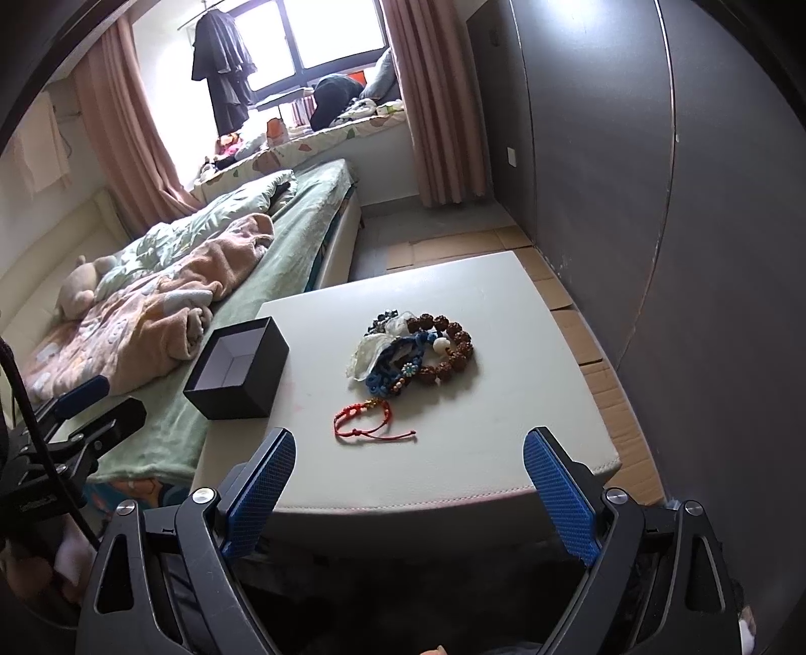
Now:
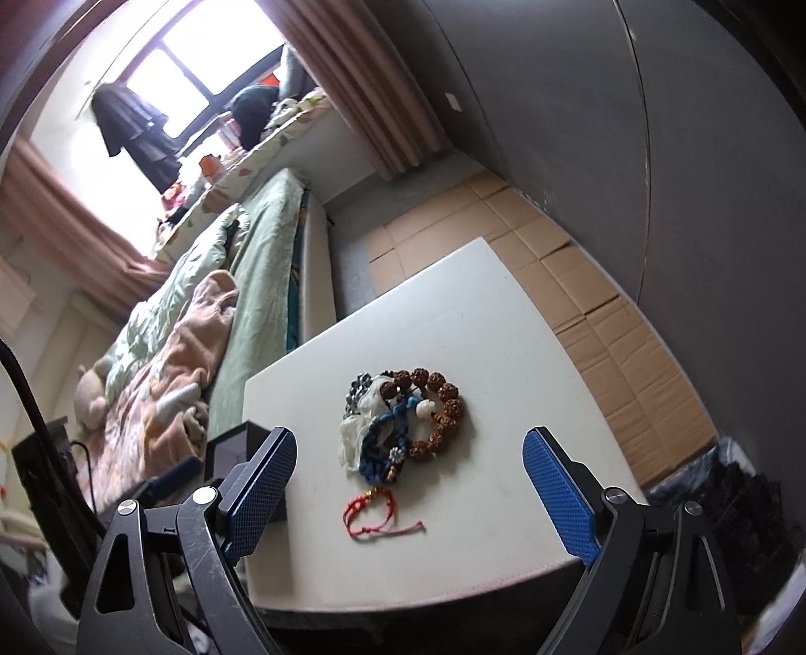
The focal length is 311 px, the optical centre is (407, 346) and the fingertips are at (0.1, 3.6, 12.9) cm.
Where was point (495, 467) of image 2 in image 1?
[492, 400]
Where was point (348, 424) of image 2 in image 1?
[370, 339]
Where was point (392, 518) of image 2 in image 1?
[385, 426]
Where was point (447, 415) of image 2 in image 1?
[459, 351]
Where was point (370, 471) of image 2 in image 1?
[376, 382]
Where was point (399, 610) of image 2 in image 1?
[368, 516]
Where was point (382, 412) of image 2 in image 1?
[405, 335]
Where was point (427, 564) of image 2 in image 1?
[411, 470]
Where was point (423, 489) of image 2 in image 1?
[421, 407]
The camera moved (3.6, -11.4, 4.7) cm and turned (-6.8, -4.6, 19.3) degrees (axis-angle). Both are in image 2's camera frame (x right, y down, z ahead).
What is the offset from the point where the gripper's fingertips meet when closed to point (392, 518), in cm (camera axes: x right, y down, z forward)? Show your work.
In image 1: (385, 426)
Lens distortion: too large to triangulate
Estimated depth ≈ 25.1 cm
Right of the camera ≈ -1.4 cm
Down from the camera ≈ 15.6 cm
From the fingertips = (right, down, depth) − fingertips = (-1.4, 15.6, 25.1) − (0.1, 3.6, 12.9) = (-1.5, 12.0, 12.2) cm
Between the fingers? no
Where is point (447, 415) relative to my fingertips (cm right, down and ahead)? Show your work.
In image 1: (459, 351)
Lens distortion: small
With the camera's turn undone = (459, 351) rotated by (6.8, 4.6, -19.3) degrees = (478, 292)
Shift in y = 292 − 415 = -123 px
Pixels from centre = 292 − 346 = -54 px
Depth = (focal length × move down − pixels from centre × move ahead) ÷ shift = (311 × (-11.4) − (-54) × 4.7) ÷ (-123) = (-3545.4 − (-253.8)) ÷ (-123) = -3291.6 ÷ (-123) = 26.8 cm
Right of the camera ≈ 3.5 cm
Down from the camera ≈ 6.1 cm
From the fingertips = (right, down, depth) − fingertips = (3.5, 6.1, 26.8) − (0.1, 3.6, 12.9) = (3.4, 2.5, 13.9) cm
Between the fingers? no
